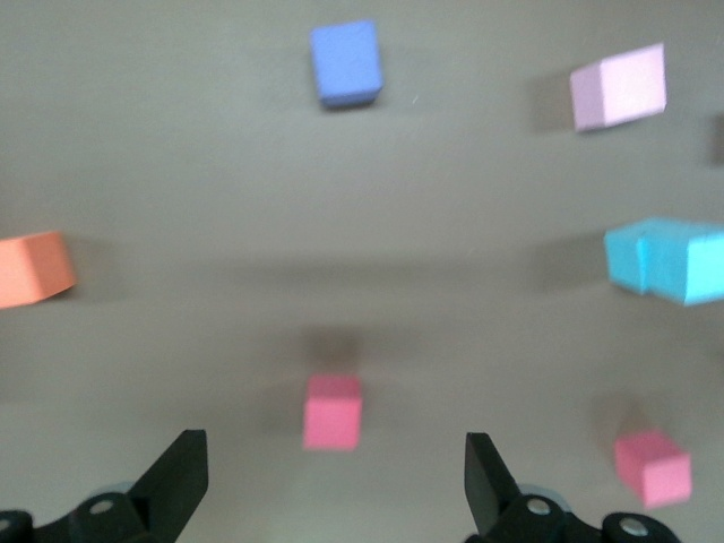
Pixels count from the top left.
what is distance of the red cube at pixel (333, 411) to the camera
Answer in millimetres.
482 mm

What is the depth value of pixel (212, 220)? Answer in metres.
0.484 m

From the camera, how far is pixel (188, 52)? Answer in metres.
0.442 m

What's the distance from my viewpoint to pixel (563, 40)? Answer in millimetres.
466 mm

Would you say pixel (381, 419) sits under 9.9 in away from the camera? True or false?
False

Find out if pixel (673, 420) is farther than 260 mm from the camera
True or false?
True

